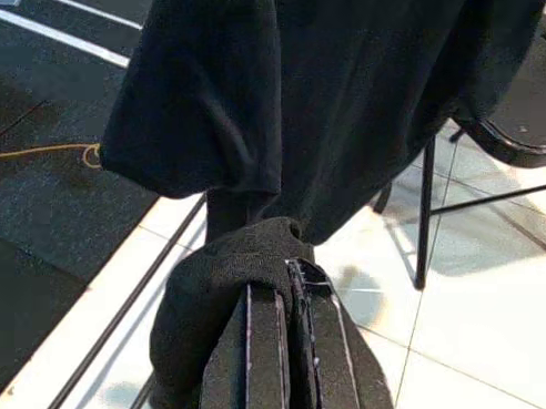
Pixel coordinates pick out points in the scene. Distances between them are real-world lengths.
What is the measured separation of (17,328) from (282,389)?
0.897 metres

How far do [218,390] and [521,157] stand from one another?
88.1 centimetres

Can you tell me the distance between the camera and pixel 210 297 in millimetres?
91

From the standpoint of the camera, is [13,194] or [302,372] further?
[13,194]

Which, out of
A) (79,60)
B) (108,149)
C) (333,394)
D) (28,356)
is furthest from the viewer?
(79,60)

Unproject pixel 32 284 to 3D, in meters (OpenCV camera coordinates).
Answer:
(-0.473, 0.157, 0.853)

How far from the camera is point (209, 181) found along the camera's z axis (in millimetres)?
358

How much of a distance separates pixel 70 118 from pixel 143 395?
782 millimetres

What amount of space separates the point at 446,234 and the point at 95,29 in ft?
4.028

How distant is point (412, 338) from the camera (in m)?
0.982

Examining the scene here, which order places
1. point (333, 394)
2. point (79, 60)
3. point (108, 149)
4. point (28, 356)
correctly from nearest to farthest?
point (333, 394)
point (108, 149)
point (28, 356)
point (79, 60)

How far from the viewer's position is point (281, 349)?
71 millimetres

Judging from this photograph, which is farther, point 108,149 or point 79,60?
point 79,60

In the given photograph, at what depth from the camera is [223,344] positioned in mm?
74

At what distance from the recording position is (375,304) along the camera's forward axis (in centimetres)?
102.0

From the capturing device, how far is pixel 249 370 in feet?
0.217

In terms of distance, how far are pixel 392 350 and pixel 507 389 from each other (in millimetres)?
244

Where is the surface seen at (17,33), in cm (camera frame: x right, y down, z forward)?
(-78.2, -52.3, 134.8)

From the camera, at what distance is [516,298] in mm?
1099

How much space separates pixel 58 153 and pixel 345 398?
1153 mm

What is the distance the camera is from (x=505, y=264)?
3.831ft

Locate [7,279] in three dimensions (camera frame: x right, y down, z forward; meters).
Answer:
(-0.524, 0.148, 0.850)

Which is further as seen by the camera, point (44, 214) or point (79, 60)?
point (79, 60)
